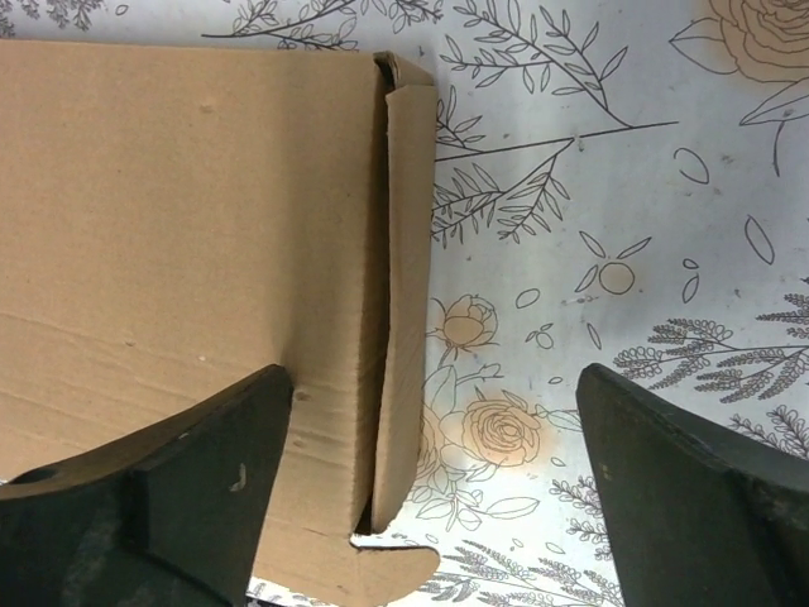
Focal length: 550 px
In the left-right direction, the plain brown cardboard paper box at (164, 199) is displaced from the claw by 7.6 centimeters to the left.
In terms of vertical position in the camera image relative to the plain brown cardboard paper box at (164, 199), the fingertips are further down.
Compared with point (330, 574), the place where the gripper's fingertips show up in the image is higher.
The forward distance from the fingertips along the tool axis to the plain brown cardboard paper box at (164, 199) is 4.0 centimeters.
